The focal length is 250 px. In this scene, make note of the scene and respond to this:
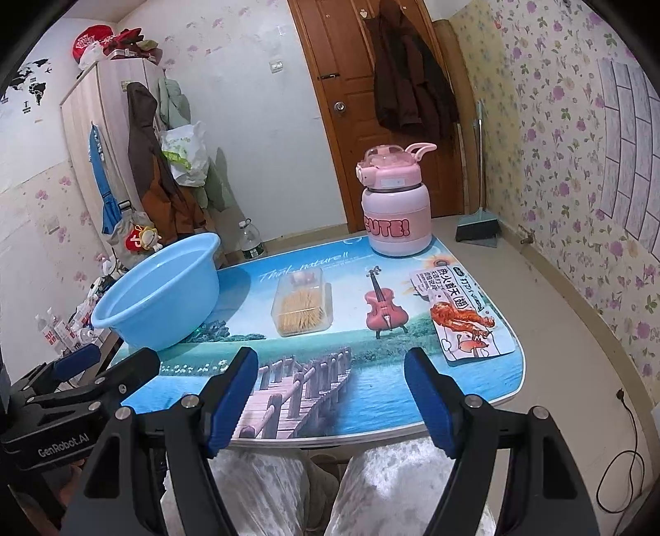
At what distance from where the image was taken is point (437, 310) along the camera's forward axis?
249 mm

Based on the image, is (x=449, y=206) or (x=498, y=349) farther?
(x=449, y=206)

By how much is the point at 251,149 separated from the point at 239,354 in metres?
1.743

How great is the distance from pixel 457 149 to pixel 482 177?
29.9 cm

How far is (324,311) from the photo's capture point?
0.983 ft

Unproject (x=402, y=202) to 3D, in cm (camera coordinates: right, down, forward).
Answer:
(9.8, -10.9, 32.3)

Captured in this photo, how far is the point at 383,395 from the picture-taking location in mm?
192

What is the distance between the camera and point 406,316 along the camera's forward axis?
268 mm

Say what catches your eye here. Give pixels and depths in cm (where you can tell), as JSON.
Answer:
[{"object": "clear plastic toothpick box", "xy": [303, 307]}, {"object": "pale-blue plastic basin", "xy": [161, 297], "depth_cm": 25.1}]

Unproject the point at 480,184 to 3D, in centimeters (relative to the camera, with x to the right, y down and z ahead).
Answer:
(97.1, -63.5, 133.8)

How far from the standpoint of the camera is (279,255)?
1.587 feet

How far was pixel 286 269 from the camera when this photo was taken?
0.426 m

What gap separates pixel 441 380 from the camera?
0.082 m

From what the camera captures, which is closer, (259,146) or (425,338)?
(425,338)

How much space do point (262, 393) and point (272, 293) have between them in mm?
176

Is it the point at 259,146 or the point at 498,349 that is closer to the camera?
the point at 498,349

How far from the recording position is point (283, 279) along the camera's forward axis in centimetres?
38.3

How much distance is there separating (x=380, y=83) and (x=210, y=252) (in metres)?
1.419
